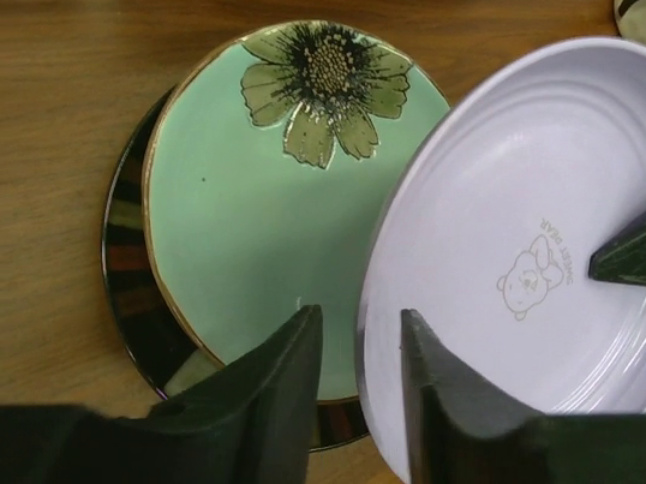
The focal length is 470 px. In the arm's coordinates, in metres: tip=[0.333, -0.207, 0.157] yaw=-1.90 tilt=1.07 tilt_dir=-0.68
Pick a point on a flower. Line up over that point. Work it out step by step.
Flower: at (323, 73)
Where the gripper would land: (360, 317)
Error right in the picture ≈ 0.025 m (measured parallel to the ground, though from here the point appears left of the landing spot)
Error up in the picture ≈ 0.124 m
Picture right, in the arm's axes = (cos(yaw), sin(yaw)) = (cos(-1.90), sin(-1.90)) = (-0.323, -0.946)
Picture up, in the arm's axes = (-sin(yaw), cos(yaw)) = (0.946, -0.323)
Move = error right * picture right + error up * picture up = 0.025 * (-0.323, -0.946) + 0.124 * (0.946, -0.323) = (0.109, -0.064) m
Goal = tip + move = (0.333, -0.207) + (0.109, -0.064) = (0.442, -0.271) m
Distance to move = sqrt(0.109^2 + (-0.064)^2) = 0.126 m
Already lined up (within 0.02 m)? 0.126 >= 0.02, so no
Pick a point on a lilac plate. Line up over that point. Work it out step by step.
Lilac plate: at (590, 129)
Where the gripper would land: (360, 317)
Error right in the picture ≈ 0.100 m
Error up in the picture ≈ 0.076 m
Picture right, in the arm's axes = (cos(yaw), sin(yaw)) = (cos(-1.90), sin(-1.90)) = (-0.323, -0.946)
Picture up, in the arm's axes = (-sin(yaw), cos(yaw)) = (0.946, -0.323)
Move = error right * picture right + error up * picture up = 0.100 * (-0.323, -0.946) + 0.076 * (0.946, -0.323) = (0.040, -0.119) m
Goal = tip + move = (0.333, -0.207) + (0.040, -0.119) = (0.373, -0.326) m
Distance to move = sqrt(0.040^2 + (-0.119)^2) = 0.126 m
Already lined up (within 0.02 m)? 0.126 >= 0.02, so no
